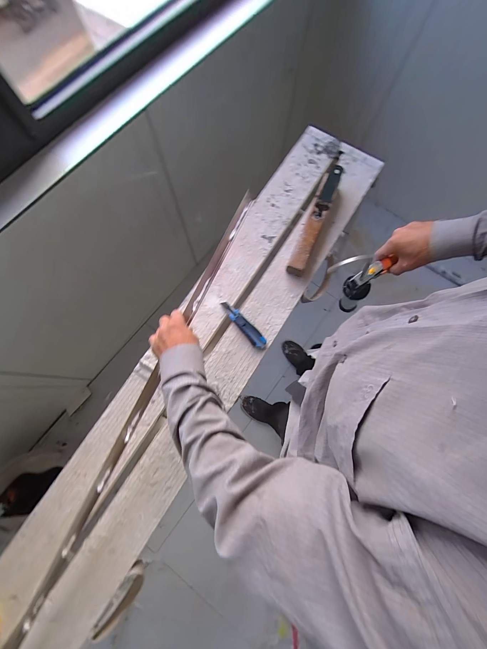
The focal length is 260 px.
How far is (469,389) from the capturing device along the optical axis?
16.8cm

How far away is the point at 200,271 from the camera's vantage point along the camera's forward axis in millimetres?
1621

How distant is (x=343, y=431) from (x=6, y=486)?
1.317m

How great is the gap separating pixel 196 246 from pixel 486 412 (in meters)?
1.452

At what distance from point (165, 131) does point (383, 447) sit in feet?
3.345

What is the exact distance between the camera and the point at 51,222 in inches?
42.27

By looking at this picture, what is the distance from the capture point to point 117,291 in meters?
1.450

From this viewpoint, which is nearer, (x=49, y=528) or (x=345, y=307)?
(x=49, y=528)

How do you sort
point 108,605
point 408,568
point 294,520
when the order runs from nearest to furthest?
point 408,568 → point 294,520 → point 108,605

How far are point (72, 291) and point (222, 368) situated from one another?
1.092 metres

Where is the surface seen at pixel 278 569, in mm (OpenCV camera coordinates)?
(30, 207, 222)

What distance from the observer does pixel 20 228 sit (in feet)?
3.399

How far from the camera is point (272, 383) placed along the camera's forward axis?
1.411m

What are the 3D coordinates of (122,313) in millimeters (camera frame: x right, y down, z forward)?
(-711, -62, 1546)

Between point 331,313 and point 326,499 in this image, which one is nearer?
point 326,499

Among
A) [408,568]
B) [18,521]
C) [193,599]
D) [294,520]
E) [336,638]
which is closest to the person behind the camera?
[408,568]

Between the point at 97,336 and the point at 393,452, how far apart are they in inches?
65.14

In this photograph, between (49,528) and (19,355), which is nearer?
(49,528)

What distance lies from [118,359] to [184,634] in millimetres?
1257

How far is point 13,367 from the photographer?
4.159 feet

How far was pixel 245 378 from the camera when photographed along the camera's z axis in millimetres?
673

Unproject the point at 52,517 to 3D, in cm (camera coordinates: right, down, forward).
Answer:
(-45.4, 46.1, 62.6)

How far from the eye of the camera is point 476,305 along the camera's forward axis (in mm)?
198
